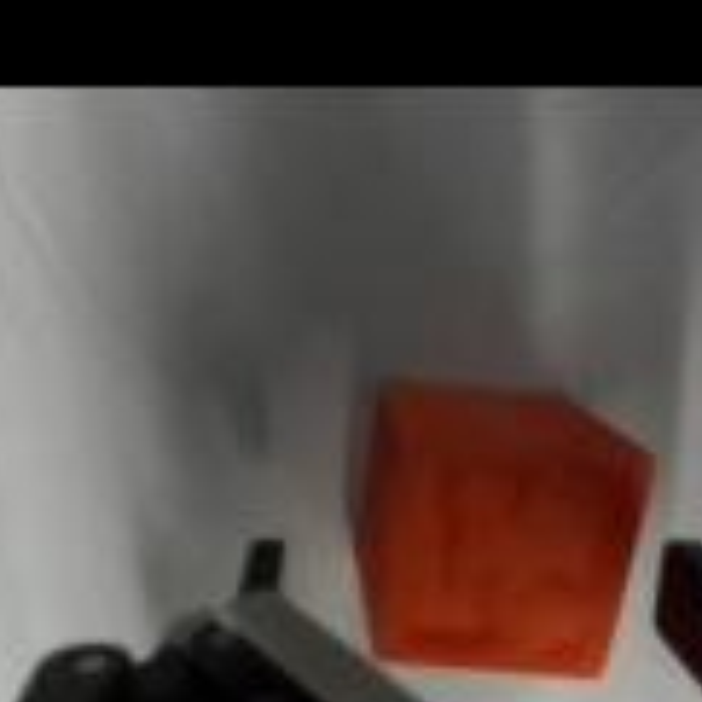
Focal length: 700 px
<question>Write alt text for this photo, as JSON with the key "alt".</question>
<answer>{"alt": "An orange-red cube with an embossed face on a pale, shadowed surface, near the dark fingers of a gripper."}</answer>
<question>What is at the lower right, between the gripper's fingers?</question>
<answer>It is an orange-red cube with a raised design on its face.</answer>
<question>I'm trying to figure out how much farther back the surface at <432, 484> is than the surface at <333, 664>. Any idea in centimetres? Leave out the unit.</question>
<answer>5.9</answer>
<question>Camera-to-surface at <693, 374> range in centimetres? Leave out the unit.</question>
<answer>20.2</answer>
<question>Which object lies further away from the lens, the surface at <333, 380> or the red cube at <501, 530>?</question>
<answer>surface at <333, 380></answer>
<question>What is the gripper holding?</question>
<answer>Nothing yet, it appears open</answer>
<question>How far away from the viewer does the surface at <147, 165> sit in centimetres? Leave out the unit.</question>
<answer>18.5</answer>
